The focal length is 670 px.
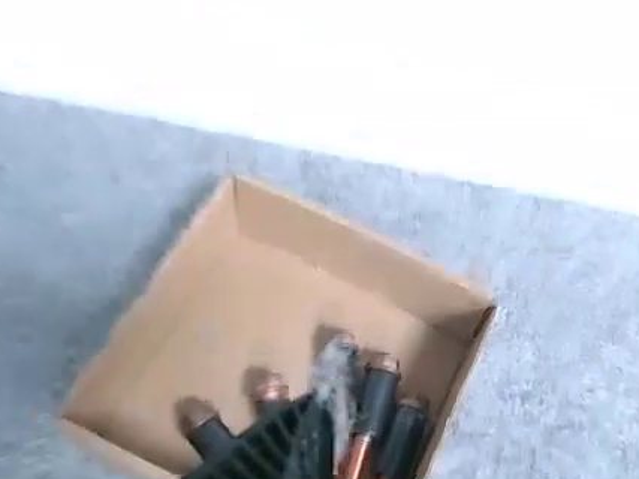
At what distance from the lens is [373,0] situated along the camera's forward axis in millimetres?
333

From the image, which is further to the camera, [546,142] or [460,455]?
[546,142]

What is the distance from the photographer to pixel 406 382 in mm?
354

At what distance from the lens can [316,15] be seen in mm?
349

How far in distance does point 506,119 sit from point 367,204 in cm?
9.7

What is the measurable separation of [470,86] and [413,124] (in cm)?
4.7

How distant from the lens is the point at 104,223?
0.398 metres

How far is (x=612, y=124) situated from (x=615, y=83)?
32 millimetres

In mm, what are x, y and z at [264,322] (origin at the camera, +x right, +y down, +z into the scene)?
(-30, 45, 370)

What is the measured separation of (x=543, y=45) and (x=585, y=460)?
214 mm

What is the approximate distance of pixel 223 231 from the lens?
0.377 m

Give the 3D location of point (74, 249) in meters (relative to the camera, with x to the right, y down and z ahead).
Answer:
(-0.134, 0.006, 0.389)

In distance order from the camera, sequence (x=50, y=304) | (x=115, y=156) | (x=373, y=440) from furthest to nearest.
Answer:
(x=115, y=156), (x=50, y=304), (x=373, y=440)

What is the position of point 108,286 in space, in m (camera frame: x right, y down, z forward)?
(-0.113, 0.026, 0.378)

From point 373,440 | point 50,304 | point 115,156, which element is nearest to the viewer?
point 373,440

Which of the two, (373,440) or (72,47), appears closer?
(373,440)

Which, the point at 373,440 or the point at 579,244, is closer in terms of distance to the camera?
the point at 373,440

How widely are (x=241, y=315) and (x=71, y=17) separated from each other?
0.184 meters

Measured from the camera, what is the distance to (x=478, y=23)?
328 mm

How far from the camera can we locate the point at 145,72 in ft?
1.350

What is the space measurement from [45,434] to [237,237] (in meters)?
0.140

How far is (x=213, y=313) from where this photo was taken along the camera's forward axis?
0.371m

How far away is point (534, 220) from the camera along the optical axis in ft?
1.370
